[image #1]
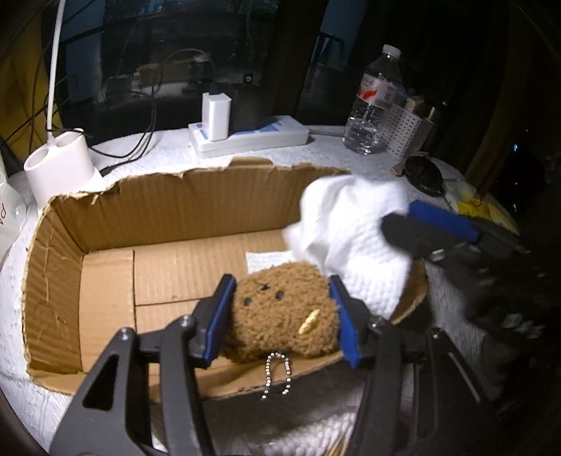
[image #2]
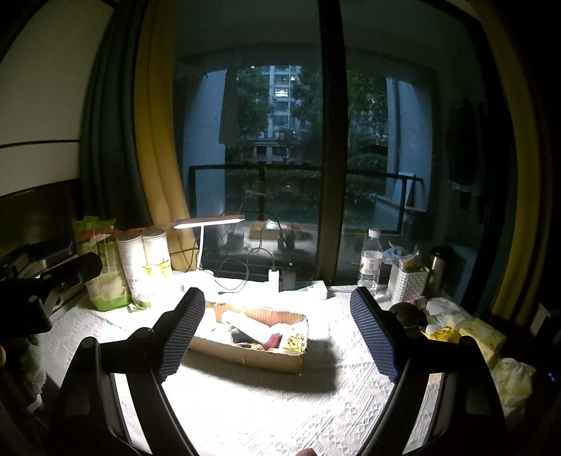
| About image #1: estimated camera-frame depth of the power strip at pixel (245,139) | 0.285 metres. |
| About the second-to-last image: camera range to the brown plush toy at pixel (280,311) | 0.092 metres. |
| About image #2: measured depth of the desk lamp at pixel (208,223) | 0.432 metres. |
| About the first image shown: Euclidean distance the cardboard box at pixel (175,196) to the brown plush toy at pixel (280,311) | 0.110 metres. |
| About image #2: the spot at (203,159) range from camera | 0.700 metres. |
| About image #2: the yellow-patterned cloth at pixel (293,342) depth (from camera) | 0.394 metres. |
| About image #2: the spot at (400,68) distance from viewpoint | 0.548 metres. |
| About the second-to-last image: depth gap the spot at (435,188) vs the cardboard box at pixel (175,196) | 0.174 metres. |
